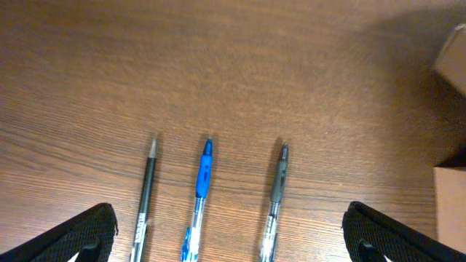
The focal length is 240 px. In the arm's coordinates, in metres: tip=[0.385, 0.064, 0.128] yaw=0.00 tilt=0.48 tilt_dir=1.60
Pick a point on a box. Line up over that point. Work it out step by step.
Box: at (450, 64)
Going straight down, the gripper lands at: (234, 169)
Offset right in the image ~ 0.193 m
Offset up in the image ~ 0.099 m
Image right, in the arm's axes = (cos(yaw), sin(yaw)) = (cos(0.00), sin(0.00)) = (1.000, 0.000)
Image up, in the arm's axes = (-sin(yaw), cos(yaw)) = (0.000, 1.000)
Move = offset right * image right + offset up * image up = 0.193 * (1.000, 0.000) + 0.099 * (0.000, 1.000) = (0.193, 0.099) m
New position = tip + move = (0.385, 0.064) + (0.193, 0.099) = (0.578, 0.163) m
Length of the move = sqrt(0.193**2 + 0.099**2) = 0.217 m
Lined up to begin with (within 0.02 m)? 0.217 >= 0.02, so no
